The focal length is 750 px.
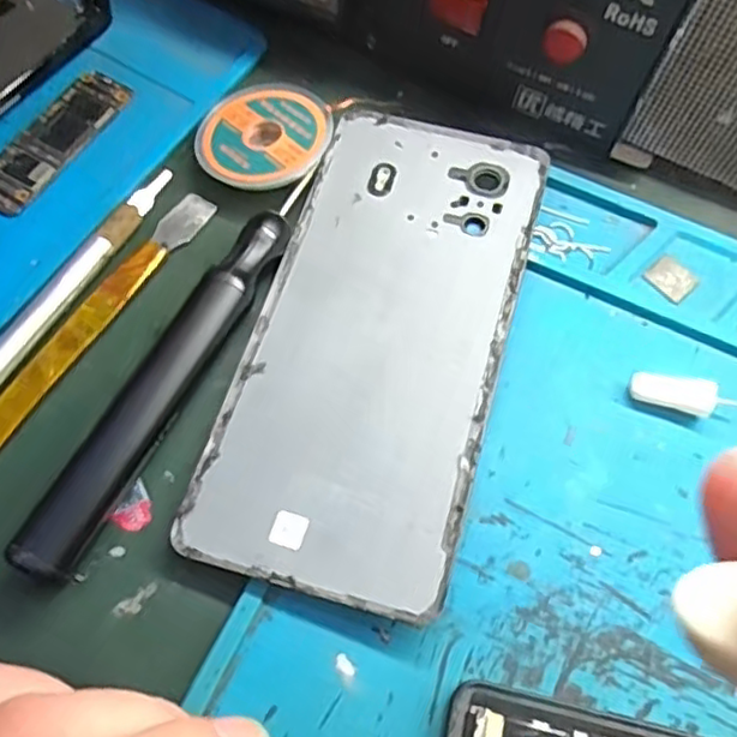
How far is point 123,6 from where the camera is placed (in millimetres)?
279

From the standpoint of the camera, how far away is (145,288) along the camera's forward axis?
23.3 cm

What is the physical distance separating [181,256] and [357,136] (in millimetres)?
73

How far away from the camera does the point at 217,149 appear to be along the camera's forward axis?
24.7 centimetres

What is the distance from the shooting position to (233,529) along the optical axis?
20.0 cm

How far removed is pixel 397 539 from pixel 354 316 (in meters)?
0.069

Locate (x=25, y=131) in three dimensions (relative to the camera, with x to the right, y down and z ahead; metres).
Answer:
(-0.114, -0.079, 0.250)

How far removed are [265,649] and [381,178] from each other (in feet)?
0.494

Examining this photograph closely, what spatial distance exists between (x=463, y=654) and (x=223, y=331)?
0.366 feet

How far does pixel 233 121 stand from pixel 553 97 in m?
0.107

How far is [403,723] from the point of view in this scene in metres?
0.187

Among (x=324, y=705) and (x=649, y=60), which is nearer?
(x=324, y=705)

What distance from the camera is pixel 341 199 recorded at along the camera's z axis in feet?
0.812

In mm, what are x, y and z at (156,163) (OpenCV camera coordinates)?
(-71, -68, 252)

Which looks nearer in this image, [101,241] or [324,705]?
[324,705]

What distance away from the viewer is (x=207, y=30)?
0.278 metres

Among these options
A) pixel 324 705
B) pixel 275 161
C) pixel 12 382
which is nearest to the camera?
pixel 324 705

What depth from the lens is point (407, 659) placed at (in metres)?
0.194

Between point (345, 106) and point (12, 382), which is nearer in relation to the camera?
point (12, 382)

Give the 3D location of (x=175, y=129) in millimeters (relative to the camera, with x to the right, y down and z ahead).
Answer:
(-66, -82, 257)

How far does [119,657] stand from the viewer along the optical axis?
189mm

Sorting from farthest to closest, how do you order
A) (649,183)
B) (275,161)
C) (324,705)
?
(649,183) > (275,161) > (324,705)

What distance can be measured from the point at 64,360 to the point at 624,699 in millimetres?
180
